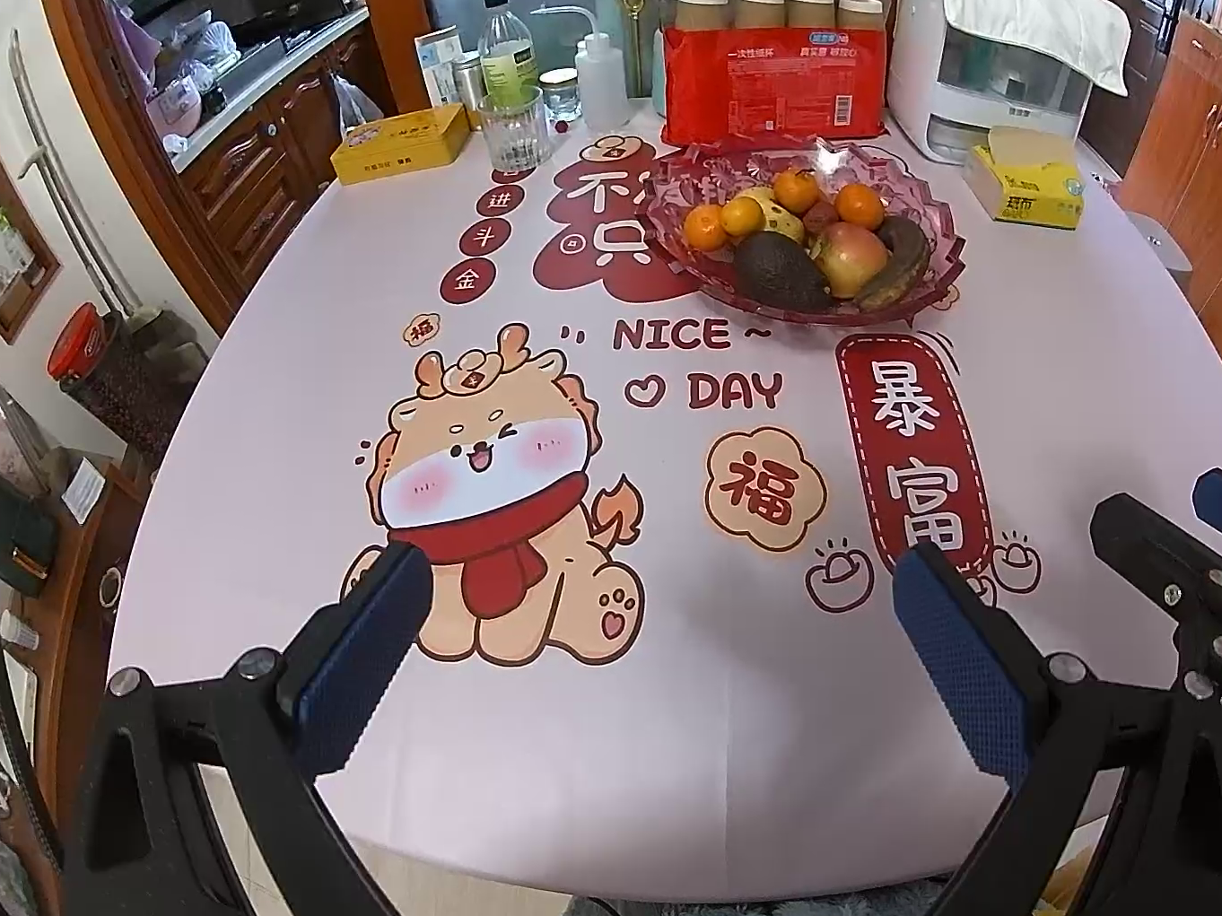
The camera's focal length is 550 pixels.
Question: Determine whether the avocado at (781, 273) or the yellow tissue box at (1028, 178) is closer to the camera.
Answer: avocado

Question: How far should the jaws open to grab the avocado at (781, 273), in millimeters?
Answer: 74

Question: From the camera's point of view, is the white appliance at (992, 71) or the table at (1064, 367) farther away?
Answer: white appliance

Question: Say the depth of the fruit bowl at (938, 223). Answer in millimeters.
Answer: 425

